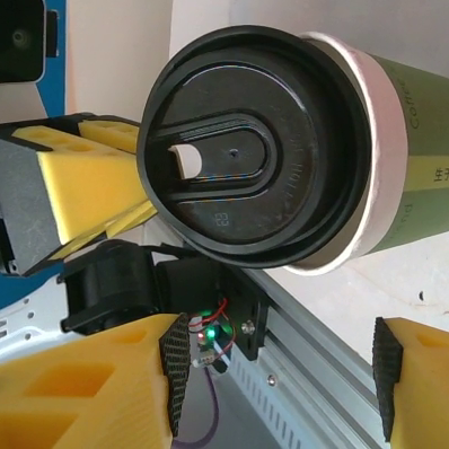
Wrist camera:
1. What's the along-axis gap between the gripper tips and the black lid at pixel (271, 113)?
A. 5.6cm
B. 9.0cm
A.
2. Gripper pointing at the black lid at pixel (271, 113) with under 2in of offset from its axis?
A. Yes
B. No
A.
